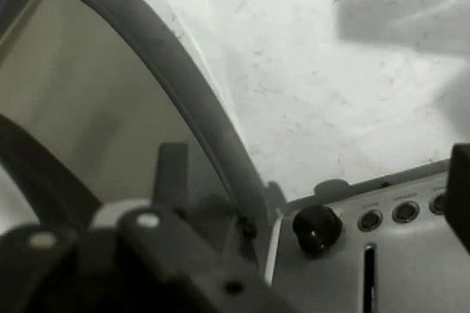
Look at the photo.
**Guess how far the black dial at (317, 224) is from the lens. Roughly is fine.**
approx. 15 in

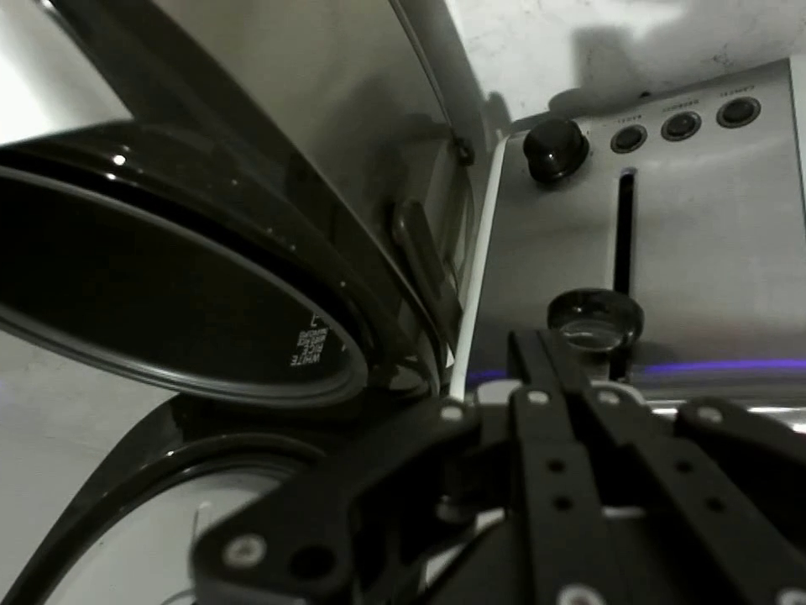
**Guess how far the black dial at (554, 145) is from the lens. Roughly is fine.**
approx. 11 in

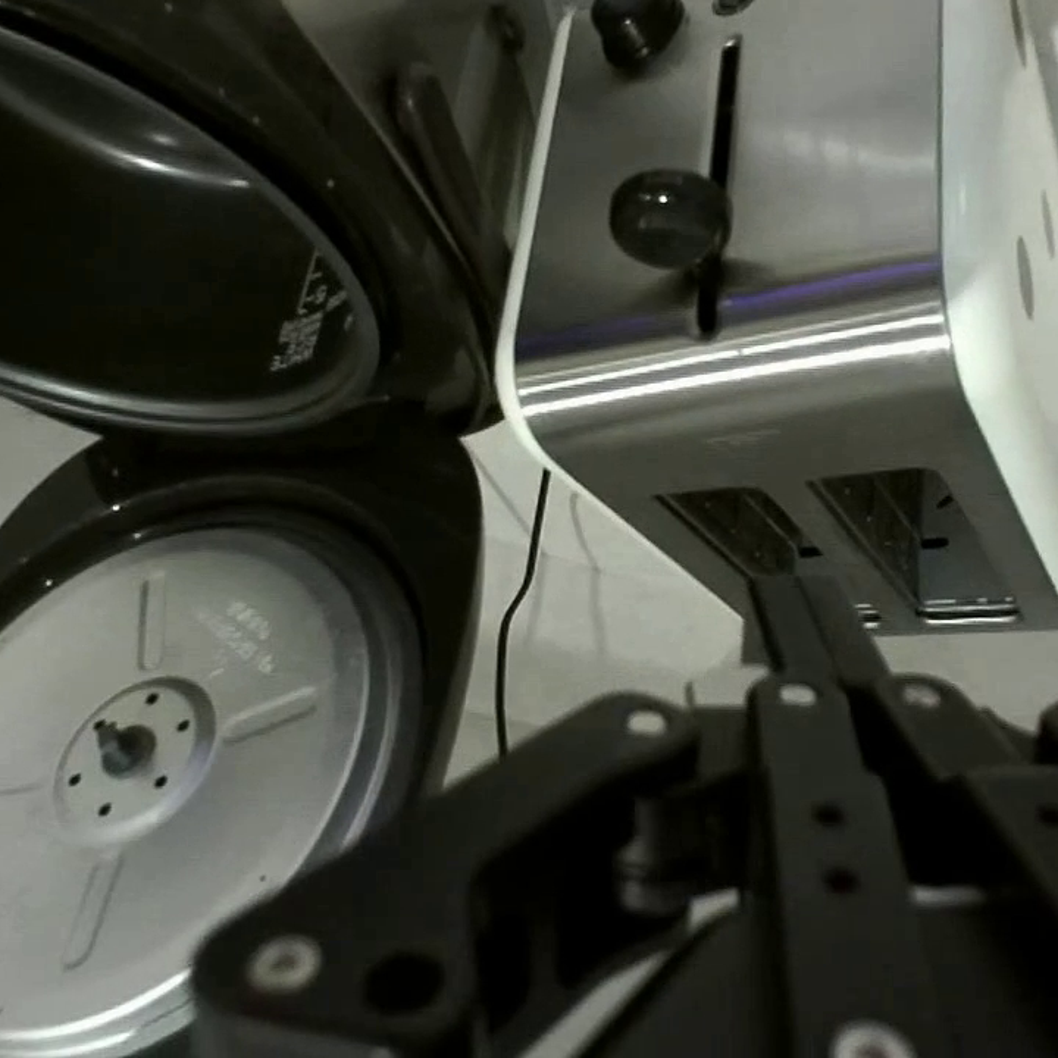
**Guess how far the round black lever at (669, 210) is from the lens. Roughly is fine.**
approx. 11 in

